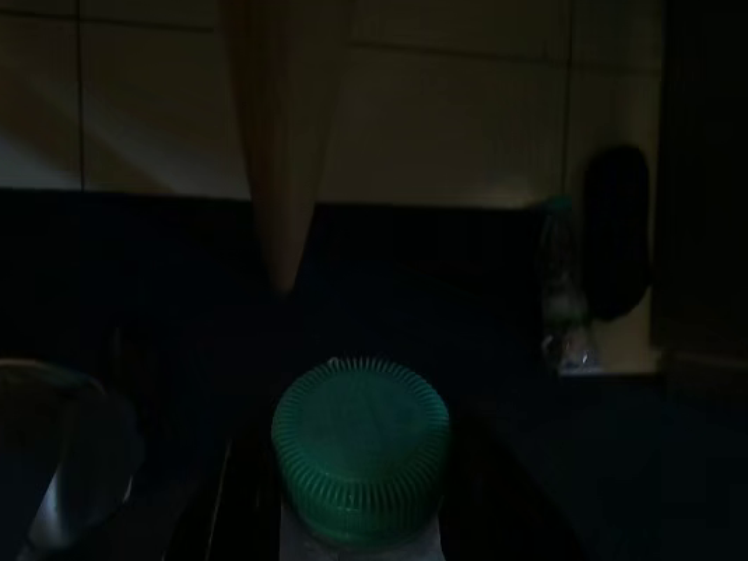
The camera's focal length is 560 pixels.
Width across the green ribbed cap, please.

0.026 metres

